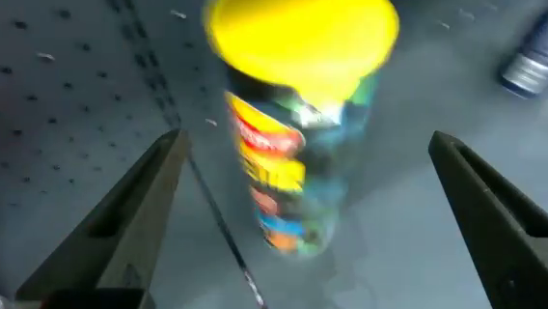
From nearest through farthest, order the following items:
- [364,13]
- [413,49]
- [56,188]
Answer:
1. [364,13]
2. [56,188]
3. [413,49]

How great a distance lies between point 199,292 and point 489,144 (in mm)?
335

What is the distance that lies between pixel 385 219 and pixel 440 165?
0.191 metres

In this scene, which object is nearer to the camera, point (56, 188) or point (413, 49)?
point (56, 188)

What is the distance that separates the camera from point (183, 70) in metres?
0.311

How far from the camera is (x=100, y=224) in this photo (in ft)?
0.271

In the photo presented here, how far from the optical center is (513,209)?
85mm

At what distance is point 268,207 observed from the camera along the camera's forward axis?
0.657ft

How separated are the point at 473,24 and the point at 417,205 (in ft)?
0.986

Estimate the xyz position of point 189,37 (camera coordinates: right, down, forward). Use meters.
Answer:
(-0.077, -0.107, 0.290)

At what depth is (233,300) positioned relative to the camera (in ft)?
0.855

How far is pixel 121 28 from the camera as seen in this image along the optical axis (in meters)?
0.260

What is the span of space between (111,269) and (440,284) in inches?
10.51

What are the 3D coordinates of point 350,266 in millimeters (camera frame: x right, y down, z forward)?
(66, 97, 269)

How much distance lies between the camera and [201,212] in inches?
12.11

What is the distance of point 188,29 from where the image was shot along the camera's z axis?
284mm

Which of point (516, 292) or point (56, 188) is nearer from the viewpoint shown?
point (516, 292)

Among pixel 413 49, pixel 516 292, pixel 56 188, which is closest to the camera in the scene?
pixel 516 292

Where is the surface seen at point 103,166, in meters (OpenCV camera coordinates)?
(-0.180, 0.013, 0.338)

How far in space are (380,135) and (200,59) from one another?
0.209 m

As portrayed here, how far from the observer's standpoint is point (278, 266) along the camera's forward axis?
27.3cm

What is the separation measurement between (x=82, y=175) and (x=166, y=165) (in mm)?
277

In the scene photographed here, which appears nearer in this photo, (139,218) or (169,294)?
(139,218)
